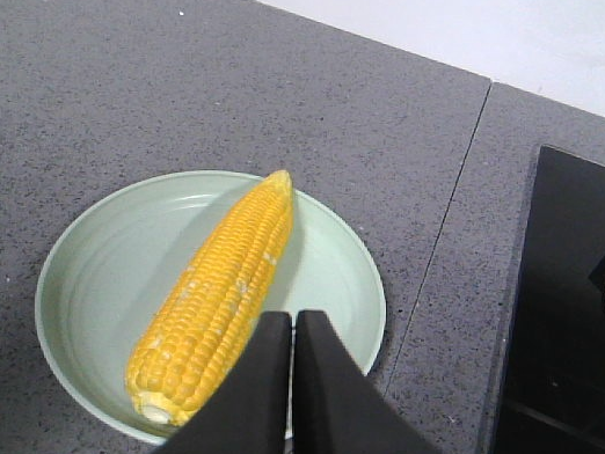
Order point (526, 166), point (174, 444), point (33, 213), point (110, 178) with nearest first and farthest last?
point (174, 444) < point (33, 213) < point (110, 178) < point (526, 166)

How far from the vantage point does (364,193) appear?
441 millimetres

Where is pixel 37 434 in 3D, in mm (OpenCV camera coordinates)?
(-126, 99, 278)

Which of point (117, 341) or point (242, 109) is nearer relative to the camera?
point (117, 341)

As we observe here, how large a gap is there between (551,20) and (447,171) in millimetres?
206

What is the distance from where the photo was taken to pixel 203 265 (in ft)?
1.01

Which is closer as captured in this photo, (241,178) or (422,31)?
(241,178)

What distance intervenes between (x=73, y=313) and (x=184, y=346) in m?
0.08

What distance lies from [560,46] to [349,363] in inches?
22.22

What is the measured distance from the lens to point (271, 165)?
0.45 m

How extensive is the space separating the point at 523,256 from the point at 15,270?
33.5 centimetres

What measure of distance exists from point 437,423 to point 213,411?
0.862 feet

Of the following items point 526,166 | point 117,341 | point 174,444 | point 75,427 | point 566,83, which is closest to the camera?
point 174,444

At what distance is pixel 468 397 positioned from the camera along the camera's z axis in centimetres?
33.0

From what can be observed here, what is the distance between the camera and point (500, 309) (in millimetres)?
380

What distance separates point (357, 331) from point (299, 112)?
0.24 metres

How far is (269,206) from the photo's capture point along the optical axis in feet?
1.14

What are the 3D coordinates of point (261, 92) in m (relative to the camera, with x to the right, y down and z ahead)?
(-0.037, -0.123, 0.520)

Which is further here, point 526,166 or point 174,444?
point 526,166

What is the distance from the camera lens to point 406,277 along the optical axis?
1.269 feet

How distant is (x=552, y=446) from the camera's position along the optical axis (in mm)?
314

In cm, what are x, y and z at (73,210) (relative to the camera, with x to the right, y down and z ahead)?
(-15.2, -1.1, 38.1)

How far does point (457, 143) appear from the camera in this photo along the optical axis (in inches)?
20.13
